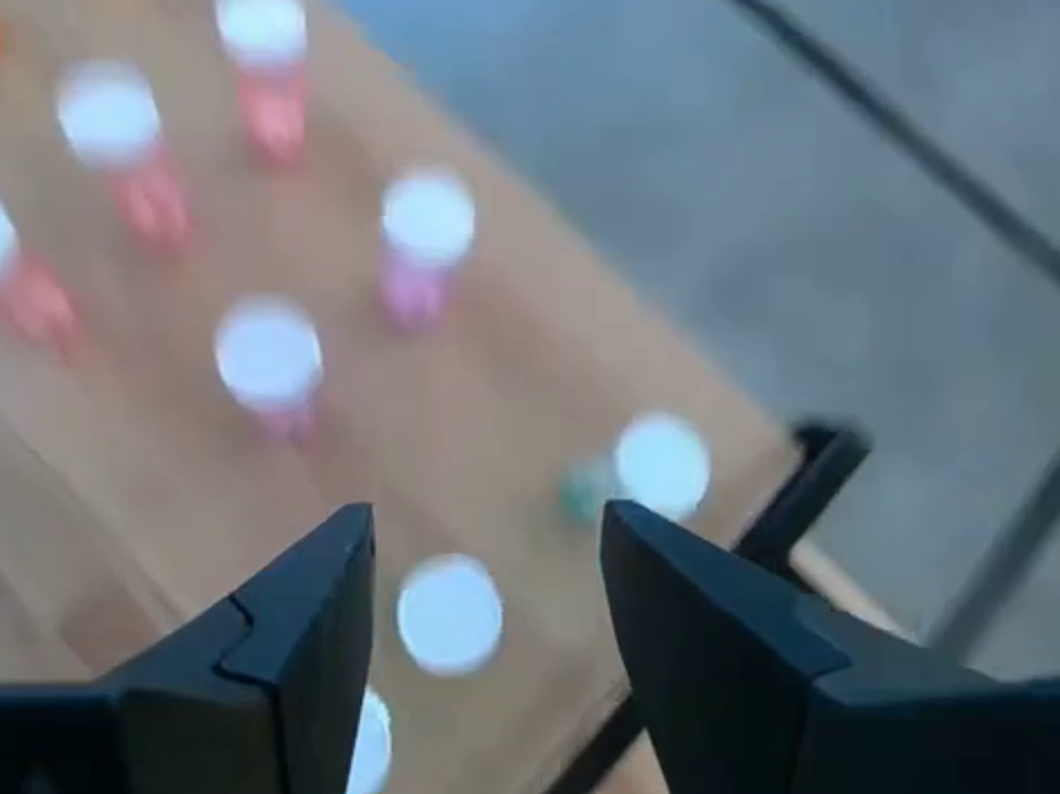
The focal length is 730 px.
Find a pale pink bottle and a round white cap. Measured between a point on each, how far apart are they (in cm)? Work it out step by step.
Pale pink bottle: at (109, 113), depth ≈ 20.6 cm
Round white cap: at (448, 603), depth ≈ 18.4 cm
Difference in the image plane ≈ 16.5 cm
Depth difference = 20.6 - 18.4 = 2.2 cm
Total distance = sqrt(difference in the image plane^2 + depth difference^2) = sqrt(16.5^2 + 2.2^2) = 16.6 cm
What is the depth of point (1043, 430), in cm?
141.3
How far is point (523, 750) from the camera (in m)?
0.235
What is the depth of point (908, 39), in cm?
161.9
